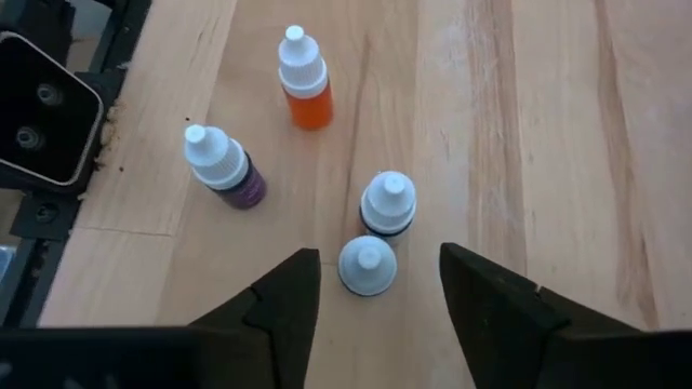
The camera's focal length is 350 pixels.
How far apart, point to point, are the orange bottle at (304, 75) and the purple bottle at (217, 157)? about 4.2 centimeters
How far should the jaws open to grab the purple bottle at (217, 157)? about 1.8 centimeters
3 centimeters of clearance, enough for the orange bottle at (304, 75)? yes
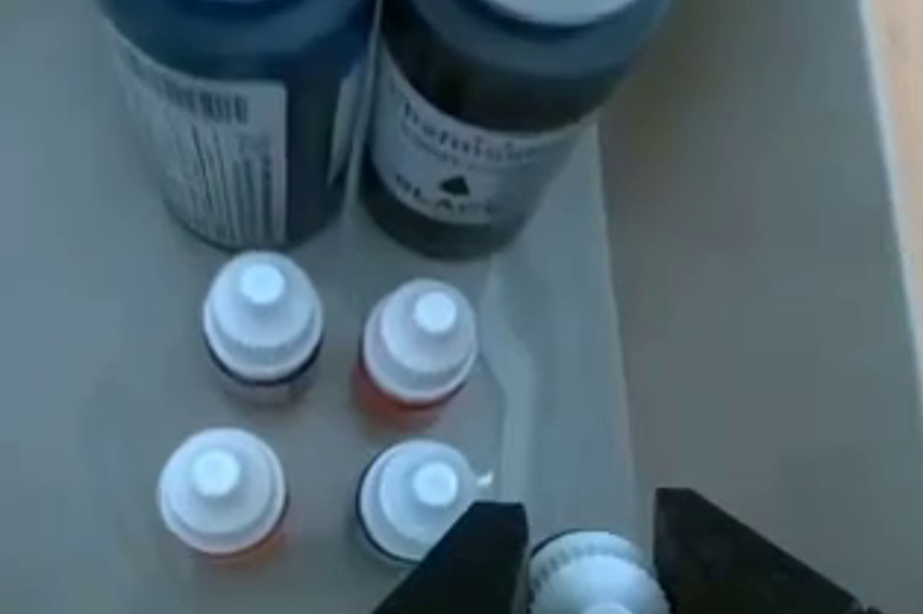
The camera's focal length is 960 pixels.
How far apart, point to point, are the tiny bottle at (415, 495) and the small bottle at (218, 480)? about 2.8 centimeters
How far should the jaws open to grab the small bottle at (218, 480)? about 1.7 centimeters
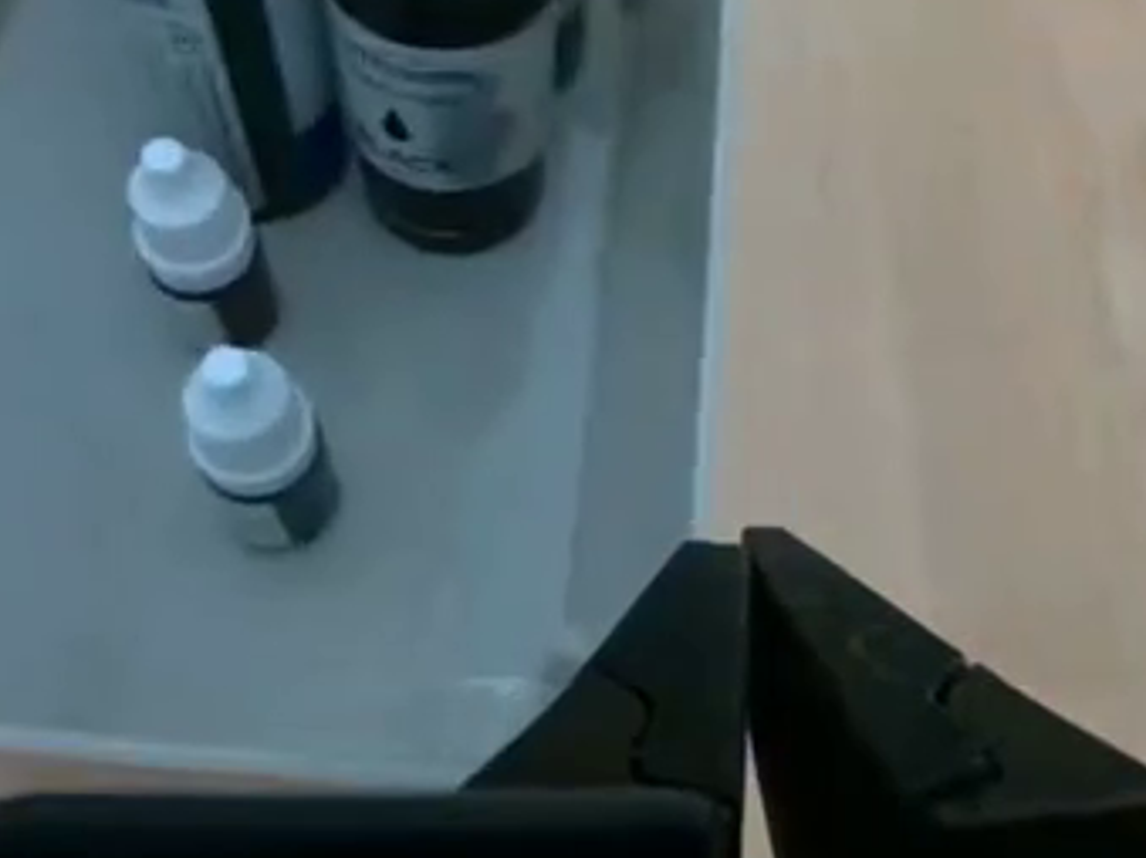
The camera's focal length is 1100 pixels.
How far should the jaws open to grab the small white-capped bottle at (258, 444)? about 1.7 centimeters
